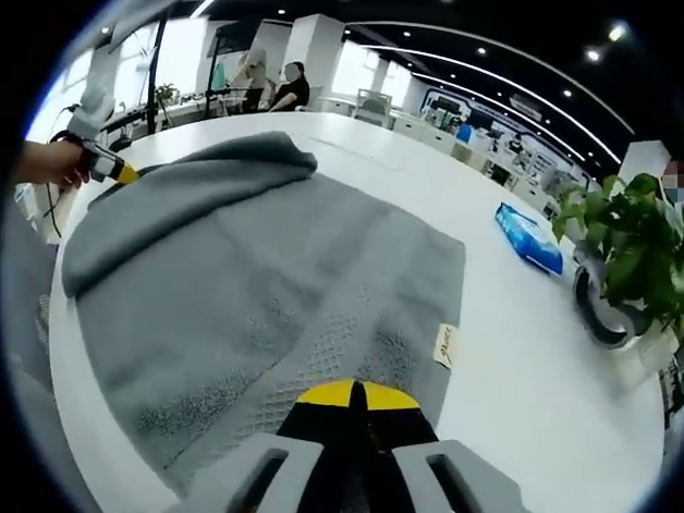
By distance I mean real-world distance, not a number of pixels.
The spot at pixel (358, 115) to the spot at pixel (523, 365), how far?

305 centimetres

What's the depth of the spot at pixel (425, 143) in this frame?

234 centimetres

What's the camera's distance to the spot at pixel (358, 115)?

253 centimetres

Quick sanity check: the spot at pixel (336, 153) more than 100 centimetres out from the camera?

no

